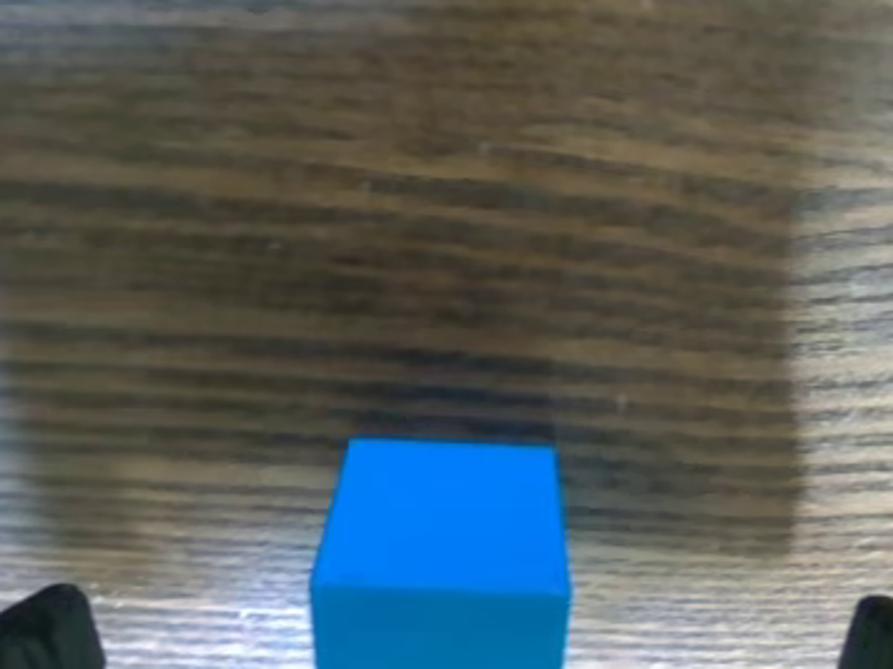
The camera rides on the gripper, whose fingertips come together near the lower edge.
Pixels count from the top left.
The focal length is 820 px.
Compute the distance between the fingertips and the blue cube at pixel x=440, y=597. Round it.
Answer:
1 in
